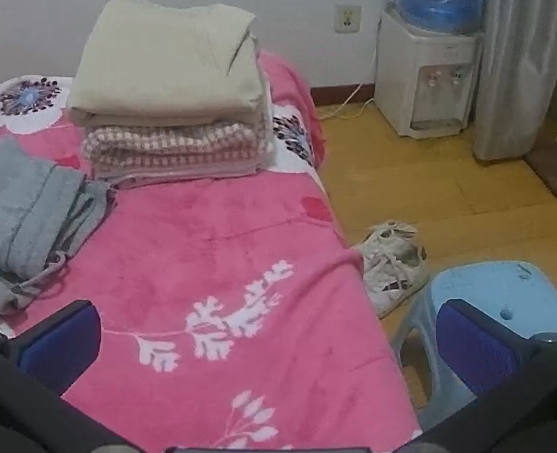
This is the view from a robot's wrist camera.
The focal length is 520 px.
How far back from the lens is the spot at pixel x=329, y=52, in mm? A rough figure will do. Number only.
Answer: 1747
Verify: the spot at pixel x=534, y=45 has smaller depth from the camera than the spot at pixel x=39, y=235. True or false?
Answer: false
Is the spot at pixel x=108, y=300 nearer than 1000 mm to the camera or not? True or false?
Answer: true
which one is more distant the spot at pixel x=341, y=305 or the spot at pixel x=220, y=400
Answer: spot at pixel x=341, y=305
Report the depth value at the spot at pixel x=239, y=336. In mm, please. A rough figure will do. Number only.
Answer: 508
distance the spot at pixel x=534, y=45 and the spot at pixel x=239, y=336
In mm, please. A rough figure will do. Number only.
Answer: 1288
